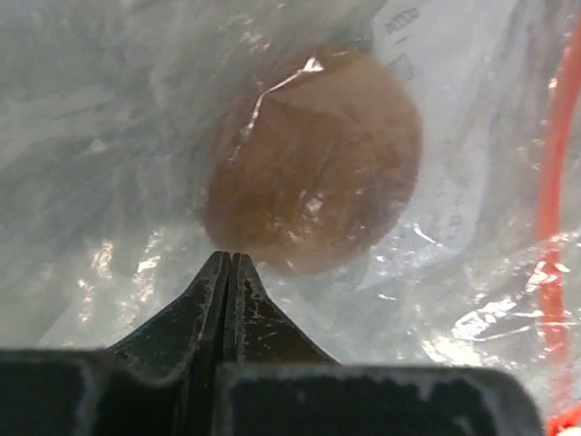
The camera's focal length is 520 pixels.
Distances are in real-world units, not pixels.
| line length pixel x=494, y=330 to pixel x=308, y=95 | 0.170 m. |
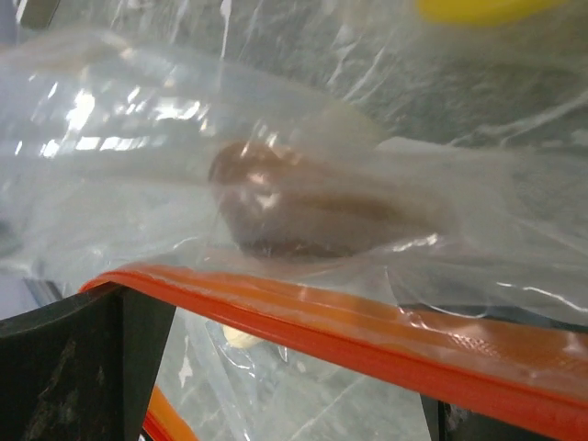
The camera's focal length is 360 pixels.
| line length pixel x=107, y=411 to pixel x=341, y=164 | 0.135 m. |
